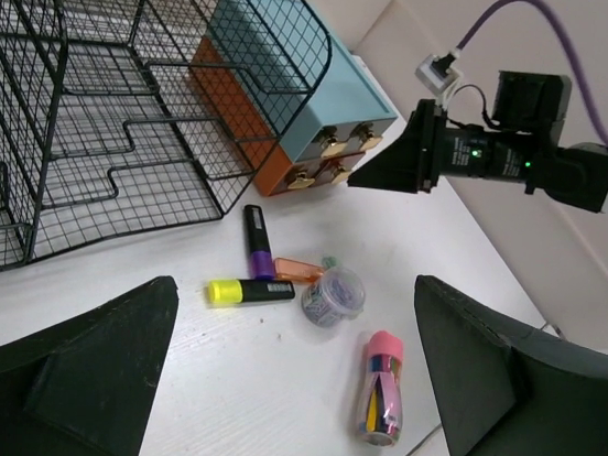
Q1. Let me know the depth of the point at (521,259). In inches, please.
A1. 32.5 in

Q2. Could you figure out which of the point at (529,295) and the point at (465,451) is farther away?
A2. The point at (529,295)

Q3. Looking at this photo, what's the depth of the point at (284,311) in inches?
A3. 19.8 in

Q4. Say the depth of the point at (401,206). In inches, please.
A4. 29.6 in

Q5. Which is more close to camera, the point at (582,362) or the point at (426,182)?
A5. The point at (582,362)

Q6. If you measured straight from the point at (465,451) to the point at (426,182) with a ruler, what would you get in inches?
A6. 15.9 in

